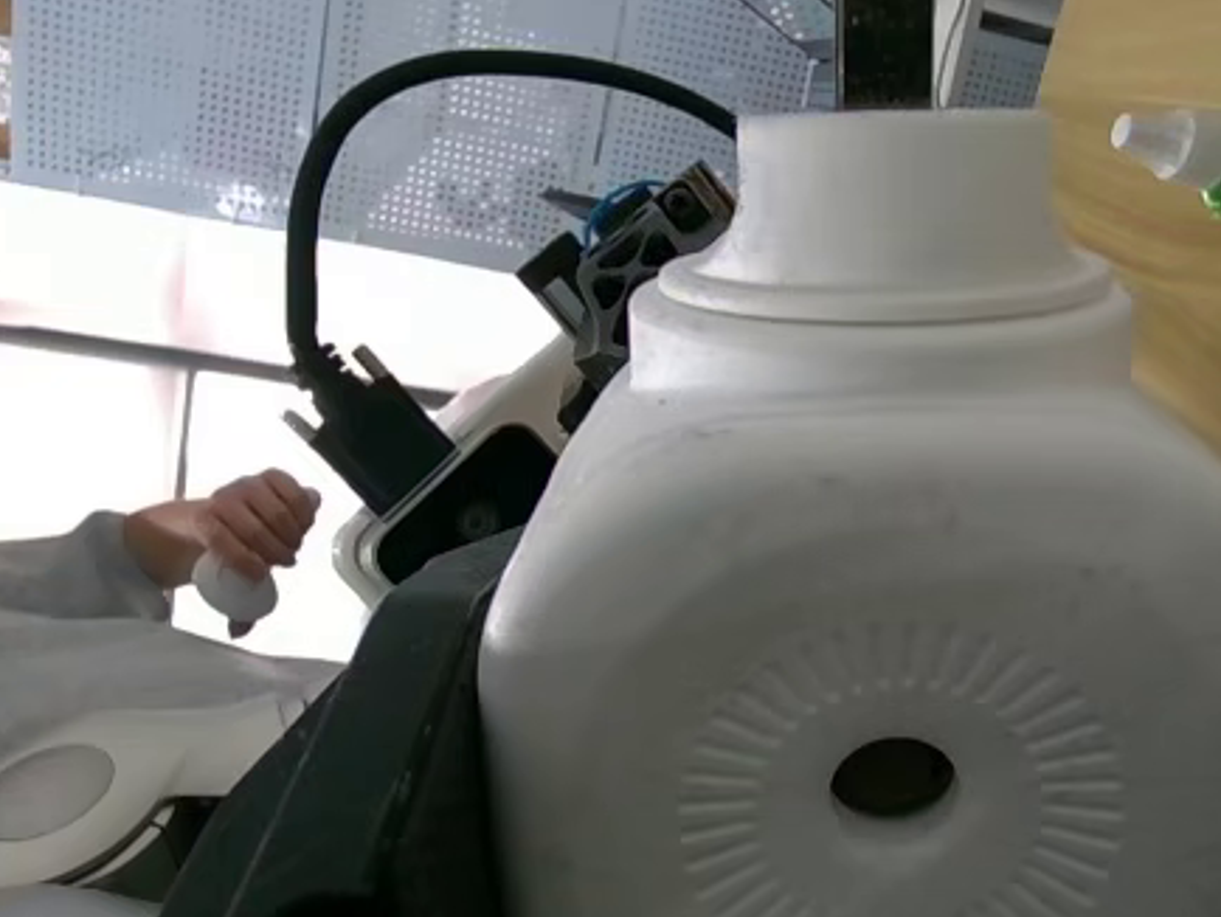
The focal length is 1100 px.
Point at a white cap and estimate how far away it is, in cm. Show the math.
Pixel: (1185, 144)
Endpoints: (1174, 111), (1174, 181)
Apparent size = 181 - 111 = 70 px
Real size ≈ 2.7 cm
Depth = focal length · real size / apparent size = 1100 · 2.7 / 70 = 42.4 cm
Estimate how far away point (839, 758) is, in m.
0.072
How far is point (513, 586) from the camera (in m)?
0.071
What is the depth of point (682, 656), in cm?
6.8
